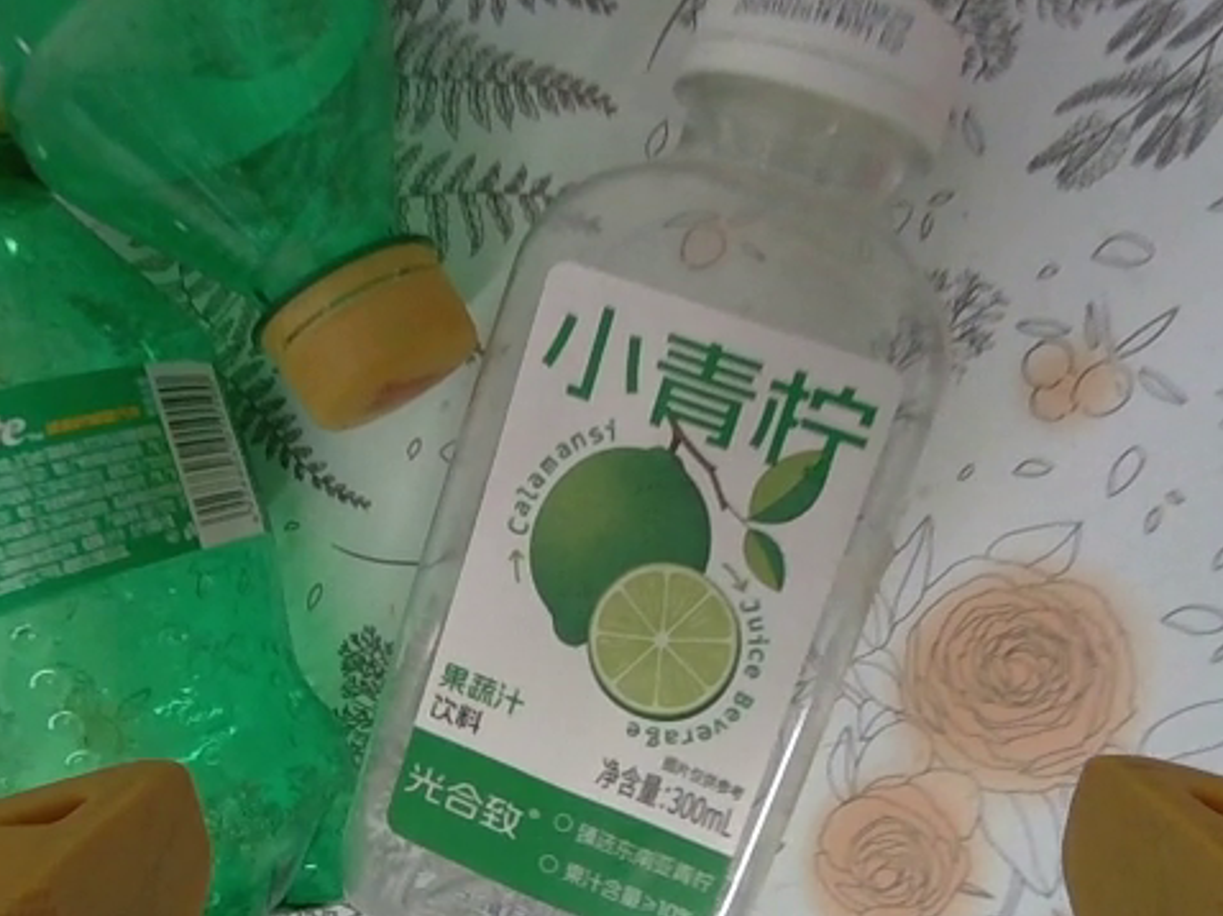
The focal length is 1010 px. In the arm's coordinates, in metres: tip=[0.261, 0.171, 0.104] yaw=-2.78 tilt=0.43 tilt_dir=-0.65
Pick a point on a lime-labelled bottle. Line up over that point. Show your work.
Lime-labelled bottle: pixel (681, 579)
Spot straight below the gripper: (723, 651)
Gap right in the image ≈ -0.006 m
Gap up in the image ≈ 0.010 m
Image right, in the arm's axes = (cos(yaw), sin(yaw)) = (cos(-2.78), sin(-2.78)) = (-0.935, -0.354)
Image up, in the arm's axes = (-sin(yaw), cos(yaw)) = (0.354, -0.935)
Move = gap right * image right + gap up * image up = -0.006 * (-0.935, -0.354) + 0.010 * (0.354, -0.935) = (0.009, -0.007) m
Target = tip + move = (0.261, 0.171) + (0.009, -0.007) = (0.270, 0.164) m
Distance to move = sqrt(0.009^2 + (-0.007)^2) = 0.011 m
Already lined up (within 0.02 m)? 0.011 < 0.02, so yes
